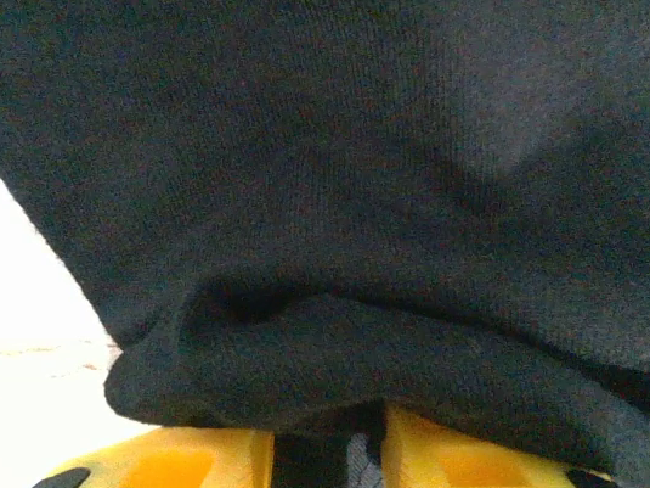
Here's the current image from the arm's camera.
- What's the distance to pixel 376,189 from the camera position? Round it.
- roughly 8 centimeters
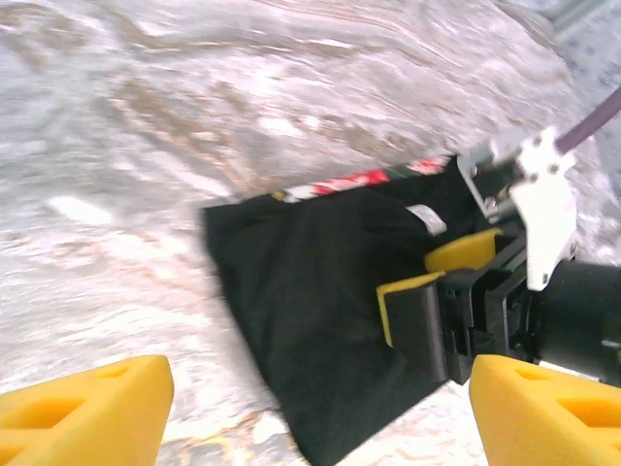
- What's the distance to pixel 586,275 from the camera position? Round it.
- roughly 18 centimeters
